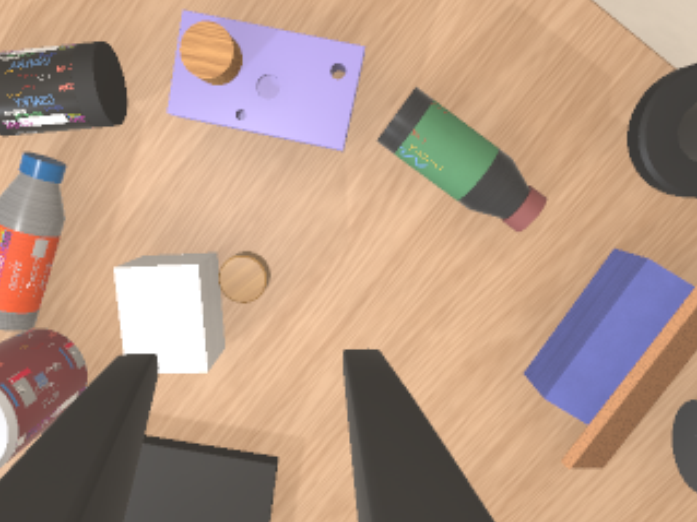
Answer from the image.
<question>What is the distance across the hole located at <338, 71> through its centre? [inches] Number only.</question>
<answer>0.4</answer>
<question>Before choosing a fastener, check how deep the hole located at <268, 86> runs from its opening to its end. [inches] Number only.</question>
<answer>0.2</answer>
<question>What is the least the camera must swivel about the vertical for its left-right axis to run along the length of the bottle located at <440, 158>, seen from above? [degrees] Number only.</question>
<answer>36</answer>
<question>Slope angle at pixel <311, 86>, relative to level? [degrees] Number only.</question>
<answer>0</answer>
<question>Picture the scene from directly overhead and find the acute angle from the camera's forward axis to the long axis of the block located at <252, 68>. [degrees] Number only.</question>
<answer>80</answer>
